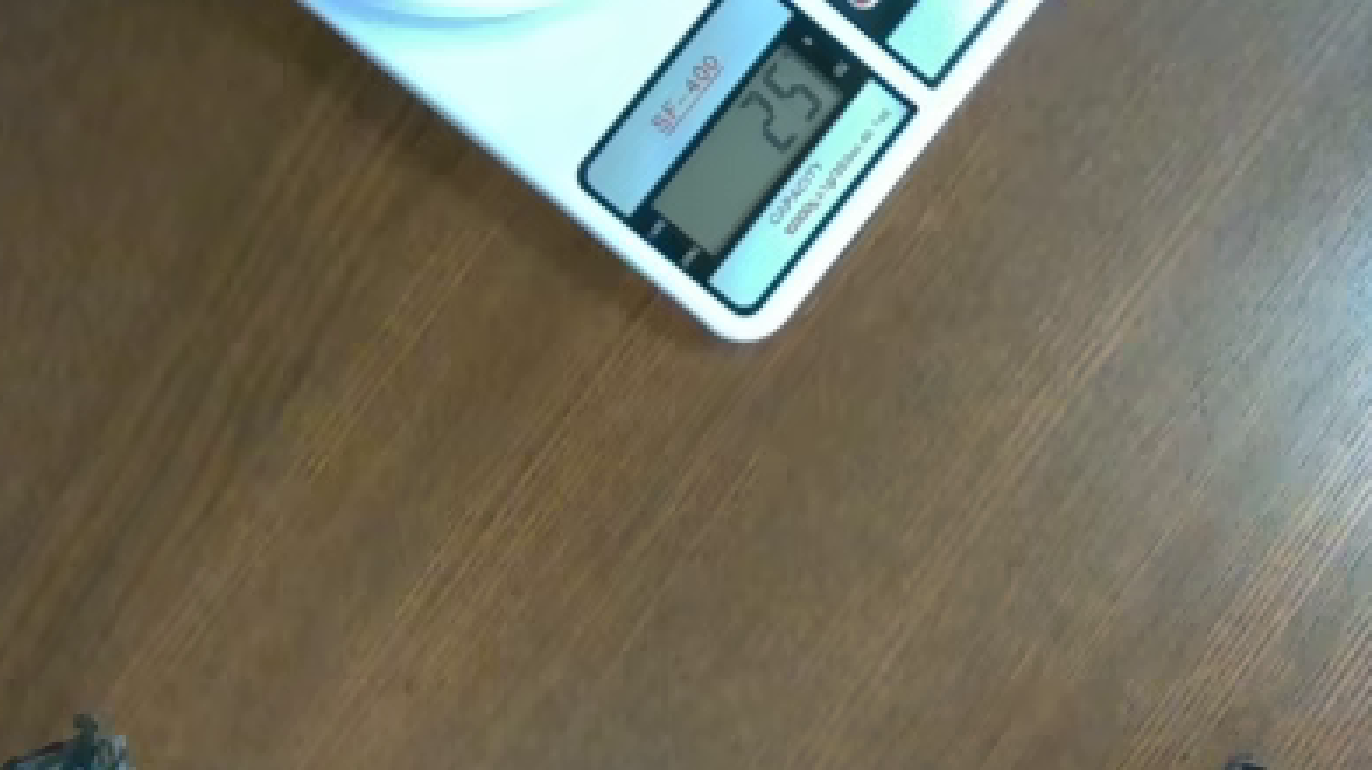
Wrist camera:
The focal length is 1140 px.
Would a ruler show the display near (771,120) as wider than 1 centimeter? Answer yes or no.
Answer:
yes
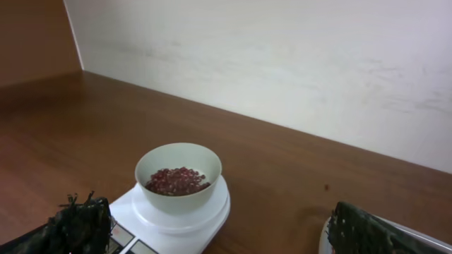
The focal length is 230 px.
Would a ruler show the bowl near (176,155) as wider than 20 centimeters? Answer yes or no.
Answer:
no
